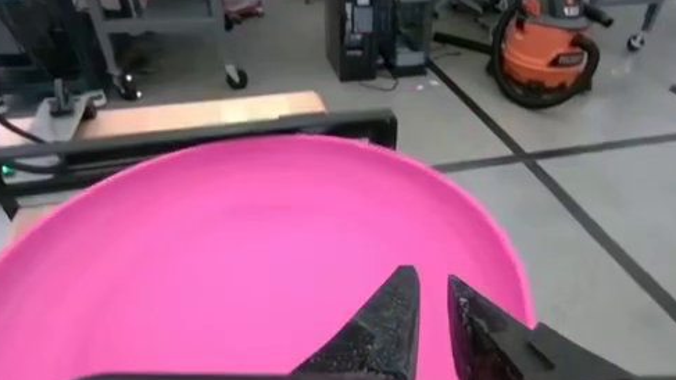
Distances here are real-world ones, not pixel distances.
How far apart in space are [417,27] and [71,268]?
2827 millimetres

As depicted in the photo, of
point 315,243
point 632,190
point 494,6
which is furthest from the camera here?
point 494,6

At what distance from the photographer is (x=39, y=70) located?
235.5 centimetres

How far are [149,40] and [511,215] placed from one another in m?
2.567

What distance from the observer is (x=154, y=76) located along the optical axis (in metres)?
2.669

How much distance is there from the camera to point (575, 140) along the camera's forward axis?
2.164m

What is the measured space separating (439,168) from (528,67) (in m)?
0.934

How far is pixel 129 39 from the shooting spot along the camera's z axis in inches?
111.65

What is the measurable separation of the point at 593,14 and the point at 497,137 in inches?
37.99

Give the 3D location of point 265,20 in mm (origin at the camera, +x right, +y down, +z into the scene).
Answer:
(-518, -1246, 3411)

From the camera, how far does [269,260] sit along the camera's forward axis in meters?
0.208

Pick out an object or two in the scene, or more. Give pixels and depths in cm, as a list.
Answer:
- orange shop vacuum [551,47]: 236.0 cm

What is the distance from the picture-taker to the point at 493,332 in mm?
70

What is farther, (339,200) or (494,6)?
(494,6)

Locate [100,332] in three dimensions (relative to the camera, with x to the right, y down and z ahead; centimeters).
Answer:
(-9.1, 5.5, 18.1)

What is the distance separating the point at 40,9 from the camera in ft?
7.503

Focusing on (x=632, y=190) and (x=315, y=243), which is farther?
(x=632, y=190)

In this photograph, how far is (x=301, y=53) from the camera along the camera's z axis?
2.964 m
